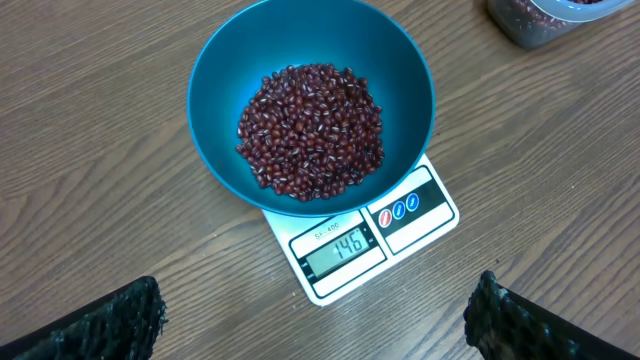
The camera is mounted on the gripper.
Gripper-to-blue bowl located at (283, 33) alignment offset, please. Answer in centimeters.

left: 3.0 centimeters and up: 6.4 centimeters

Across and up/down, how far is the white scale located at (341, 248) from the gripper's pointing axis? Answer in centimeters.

right: 1.8 centimeters and down: 10.2 centimeters

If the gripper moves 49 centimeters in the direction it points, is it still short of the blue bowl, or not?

no

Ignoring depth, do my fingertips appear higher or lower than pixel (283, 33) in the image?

lower

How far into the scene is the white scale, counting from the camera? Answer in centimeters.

27.8 centimeters

